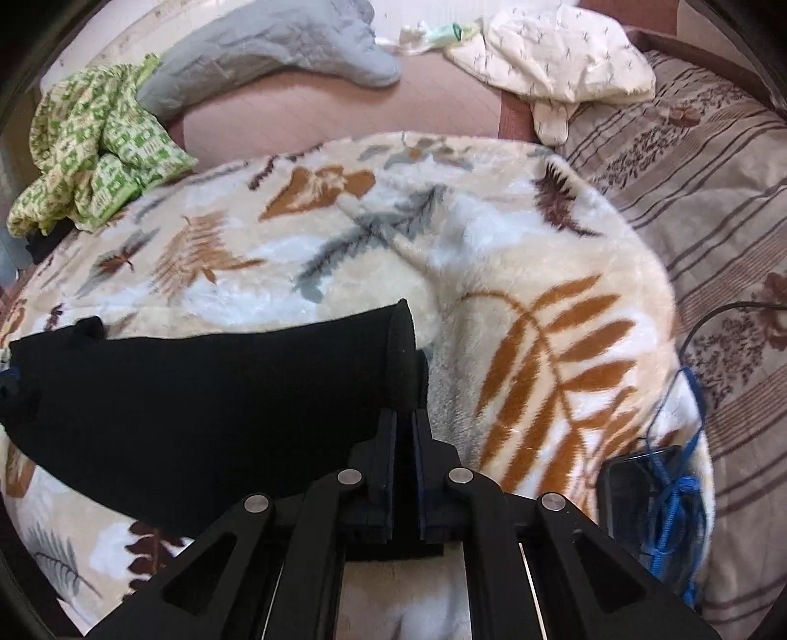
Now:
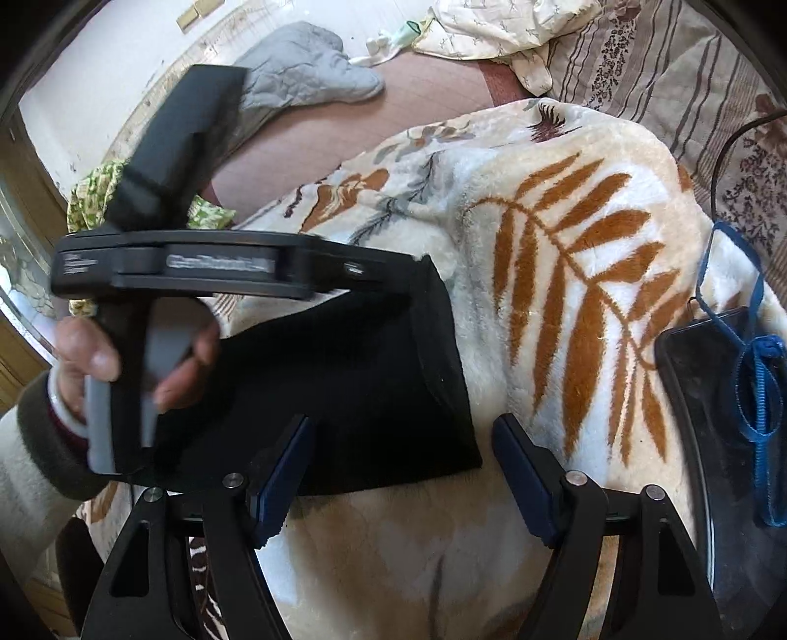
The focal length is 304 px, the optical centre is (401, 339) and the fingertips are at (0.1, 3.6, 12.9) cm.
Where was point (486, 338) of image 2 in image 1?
[457, 434]
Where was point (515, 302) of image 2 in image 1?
[501, 415]
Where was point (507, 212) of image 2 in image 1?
[520, 322]
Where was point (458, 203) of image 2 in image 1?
[466, 278]
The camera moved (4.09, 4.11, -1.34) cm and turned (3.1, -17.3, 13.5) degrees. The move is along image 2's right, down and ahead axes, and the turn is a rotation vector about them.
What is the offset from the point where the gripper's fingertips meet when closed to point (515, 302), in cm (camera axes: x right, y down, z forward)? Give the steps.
Match in image 1: (501, 415)
Lens distortion: small
Corrected for the turn = (501, 415) rotated by (-3.1, 17.3, -13.5) degrees = (641, 405)
Shift in x = 641 - 515 = 126 px
Pixels from centre = 641 - 401 = 240 px
Depth = (focal length * move right - pixels from centre * move ahead) / shift = (304 * 4.09 - 240 * (-1.34)) / 126 = (1243.36 - (-321.6)) / 126 = 1564.96 / 126 = 12.4 cm
Right of the camera ~ 4.9 cm
Down from the camera ~ -1.6 cm
Offset = (right, down, depth) - fingertips = (4.9, -1.6, 12.4) - (0.1, 3.6, 12.9) = (4.8, -5.2, -0.5) cm
Would the fingertips close on that exact spot? no
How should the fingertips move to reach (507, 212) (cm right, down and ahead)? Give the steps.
Match in image 1: (520, 322)
Lens distortion: large, but it has little effect on this depth
Corrected for the turn = (520, 322) rotated by (-3.1, 17.3, -13.5) degrees = (635, 292)
Shift in x = 635 - 507 = 128 px
Pixels from centre = 635 - 401 = 234 px
Depth = (focal length * move right - pixels from centre * move ahead) / shift = (304 * 4.09 - 234 * (-1.34)) / 128 = (1243.36 - (-313.56)) / 128 = 1556.92 / 128 = 12.2 cm
Right of the camera ~ 4.8 cm
Down from the camera ~ -5.7 cm
Offset = (right, down, depth) - fingertips = (4.8, -5.7, 12.2) - (0.1, 3.6, 12.9) = (4.7, -9.3, -0.7) cm
Would the fingertips close on that exact spot? no
